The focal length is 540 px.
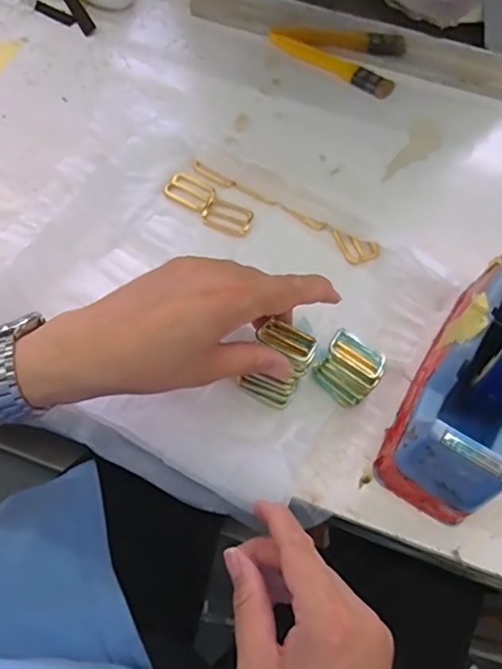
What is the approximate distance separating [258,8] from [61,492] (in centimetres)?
55.4

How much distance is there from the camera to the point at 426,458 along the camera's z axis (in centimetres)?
34.5

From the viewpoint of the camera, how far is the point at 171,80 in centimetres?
57.6

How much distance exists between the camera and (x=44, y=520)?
19.01 inches

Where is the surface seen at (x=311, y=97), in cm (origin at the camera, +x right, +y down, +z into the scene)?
(6.5, -25.4, 57.5)

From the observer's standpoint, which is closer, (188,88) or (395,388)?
(395,388)

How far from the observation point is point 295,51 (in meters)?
0.60

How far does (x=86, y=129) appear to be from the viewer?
0.51m

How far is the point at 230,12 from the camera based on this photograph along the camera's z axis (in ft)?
2.00

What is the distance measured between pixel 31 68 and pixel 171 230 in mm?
262

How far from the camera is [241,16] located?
612 millimetres

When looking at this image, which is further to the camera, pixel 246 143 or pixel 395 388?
pixel 246 143

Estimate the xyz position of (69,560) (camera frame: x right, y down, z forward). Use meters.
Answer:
(-0.153, 0.190, 0.453)

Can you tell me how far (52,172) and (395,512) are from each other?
0.42 meters

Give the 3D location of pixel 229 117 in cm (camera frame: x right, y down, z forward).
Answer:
(-2.2, -22.3, 55.2)

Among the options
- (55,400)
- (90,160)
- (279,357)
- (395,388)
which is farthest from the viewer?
(90,160)

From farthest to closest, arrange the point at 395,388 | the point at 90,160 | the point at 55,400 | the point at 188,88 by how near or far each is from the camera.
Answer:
the point at 188,88, the point at 90,160, the point at 395,388, the point at 55,400

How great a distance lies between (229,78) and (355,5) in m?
0.15

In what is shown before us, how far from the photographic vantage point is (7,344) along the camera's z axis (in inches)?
12.67

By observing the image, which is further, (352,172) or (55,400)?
(352,172)

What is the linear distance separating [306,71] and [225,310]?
0.39 m

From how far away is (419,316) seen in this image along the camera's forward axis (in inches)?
18.03
